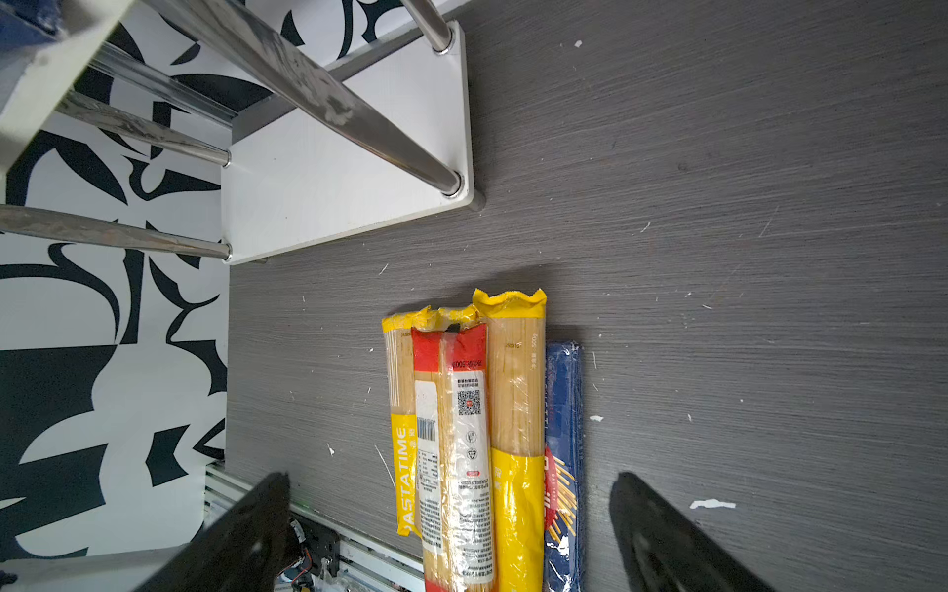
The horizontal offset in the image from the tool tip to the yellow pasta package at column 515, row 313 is 0.06 metres to the right.
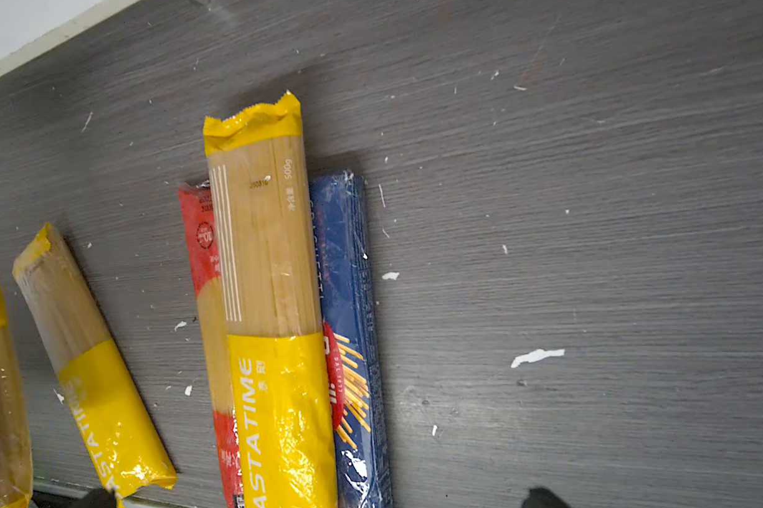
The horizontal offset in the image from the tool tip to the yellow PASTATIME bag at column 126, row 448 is 0.21 metres to the left.
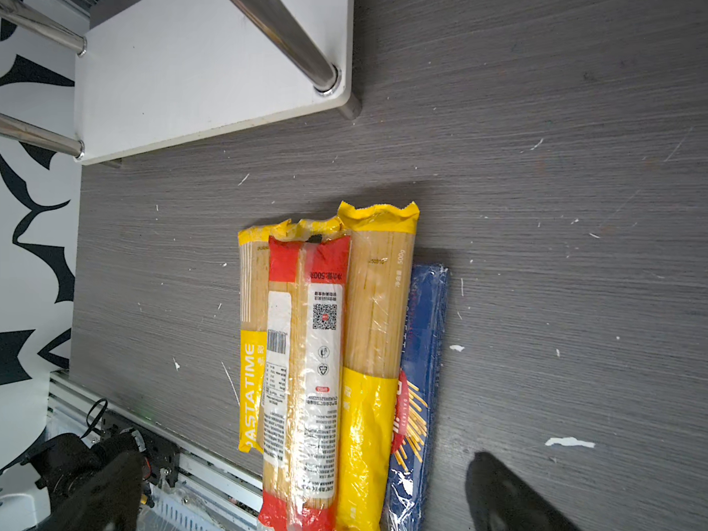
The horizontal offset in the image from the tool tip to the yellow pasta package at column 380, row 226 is 0.06 metres to the right.
